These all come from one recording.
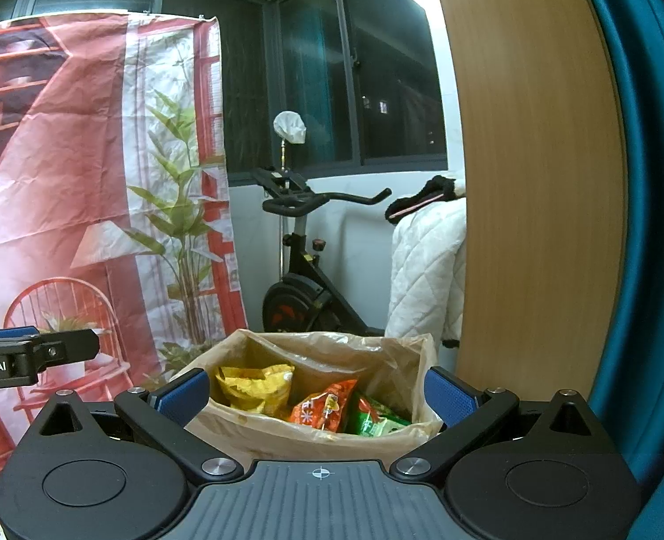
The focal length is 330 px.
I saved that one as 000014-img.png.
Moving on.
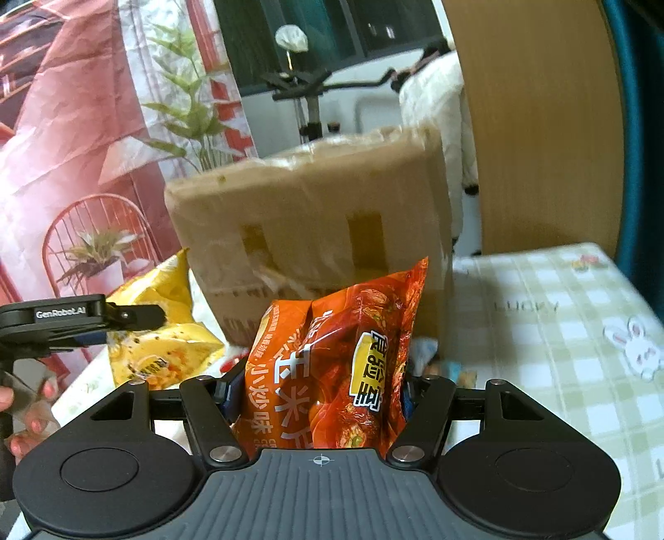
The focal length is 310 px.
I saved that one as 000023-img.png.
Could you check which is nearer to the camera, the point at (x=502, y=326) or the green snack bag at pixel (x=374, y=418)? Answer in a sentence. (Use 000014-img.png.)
Of the point at (x=502, y=326) and the green snack bag at pixel (x=374, y=418), nearest the camera position is the green snack bag at pixel (x=374, y=418).
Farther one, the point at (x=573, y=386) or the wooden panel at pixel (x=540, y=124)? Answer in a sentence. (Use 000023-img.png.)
Between the point at (x=573, y=386) and the wooden panel at pixel (x=540, y=124), the one lying at greater depth is the wooden panel at pixel (x=540, y=124).
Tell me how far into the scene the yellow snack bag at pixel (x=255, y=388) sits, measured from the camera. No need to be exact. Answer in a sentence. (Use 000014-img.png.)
In camera coordinates, the yellow snack bag at pixel (x=255, y=388) has a depth of 0.45 metres.
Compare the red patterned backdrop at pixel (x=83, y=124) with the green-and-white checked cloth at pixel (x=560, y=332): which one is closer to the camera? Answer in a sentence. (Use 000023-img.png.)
Between the green-and-white checked cloth at pixel (x=560, y=332) and the red patterned backdrop at pixel (x=83, y=124), the nearer to the camera turns out to be the green-and-white checked cloth.
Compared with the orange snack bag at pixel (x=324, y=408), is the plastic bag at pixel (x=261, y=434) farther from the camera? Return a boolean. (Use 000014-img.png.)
False
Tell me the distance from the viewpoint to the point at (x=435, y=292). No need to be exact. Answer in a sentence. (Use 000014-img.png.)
From the lens, the point at (x=435, y=292) is about 0.81 metres away.
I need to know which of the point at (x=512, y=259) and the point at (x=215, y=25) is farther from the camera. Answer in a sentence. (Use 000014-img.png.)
Between the point at (x=215, y=25) and the point at (x=512, y=259), the one that lies farther from the camera is the point at (x=215, y=25).
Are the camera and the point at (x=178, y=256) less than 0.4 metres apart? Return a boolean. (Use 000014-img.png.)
False
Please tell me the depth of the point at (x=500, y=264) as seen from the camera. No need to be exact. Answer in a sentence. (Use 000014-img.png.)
Judging by eye, the point at (x=500, y=264) is 0.58 metres from the camera.
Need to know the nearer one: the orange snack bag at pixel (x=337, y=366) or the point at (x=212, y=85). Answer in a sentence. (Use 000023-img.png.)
Of the point at (x=212, y=85) and the orange snack bag at pixel (x=337, y=366), the one nearer the lens is the orange snack bag at pixel (x=337, y=366).
